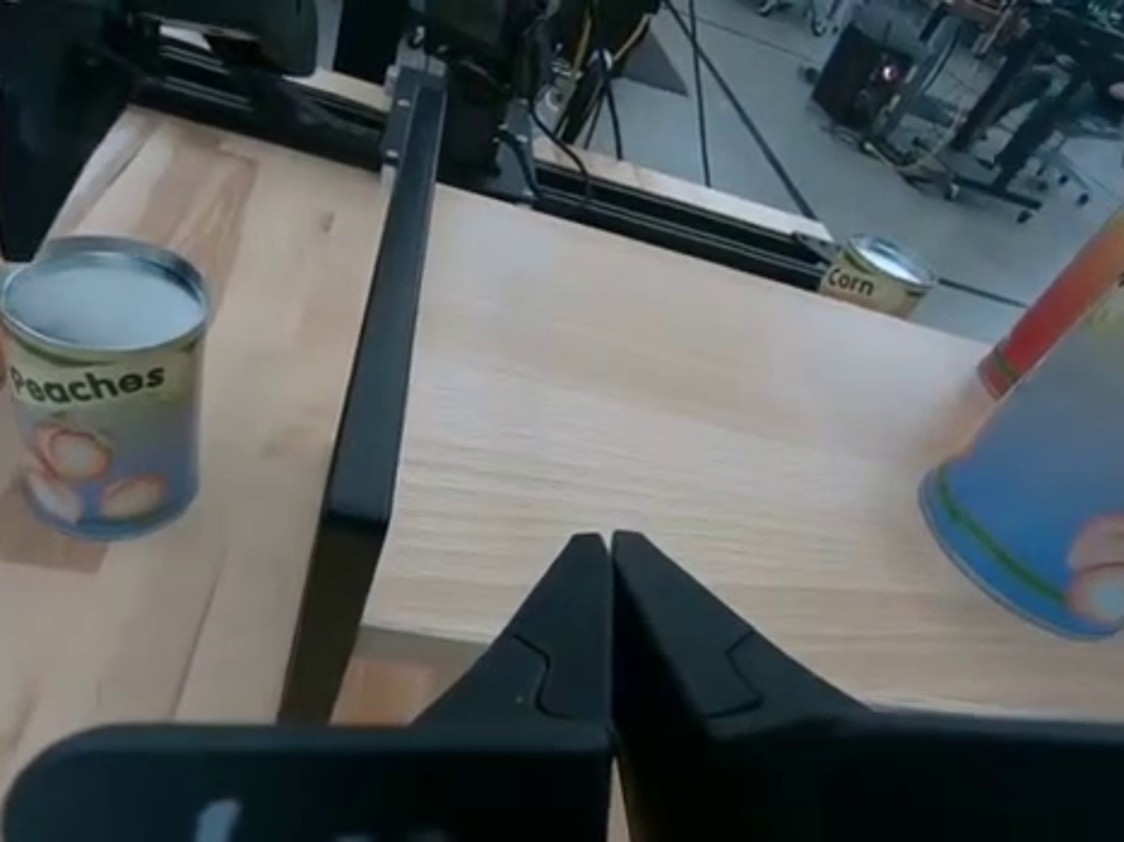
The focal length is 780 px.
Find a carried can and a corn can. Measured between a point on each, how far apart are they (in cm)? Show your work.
Carried can: at (1108, 489), depth ≈ 19.5 cm
Corn can: at (879, 277), depth ≈ 53.3 cm
Offset across the image ≈ 15.7 cm
Depth offset = 53.3 - 19.5 = 33.8 cm
Straight-line distance = √(offset across the image² + depth offset²) = √(15.7² + 33.8²) = 37.3 cm
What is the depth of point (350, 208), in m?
0.555
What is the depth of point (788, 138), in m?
3.644
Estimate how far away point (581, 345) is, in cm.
24.2
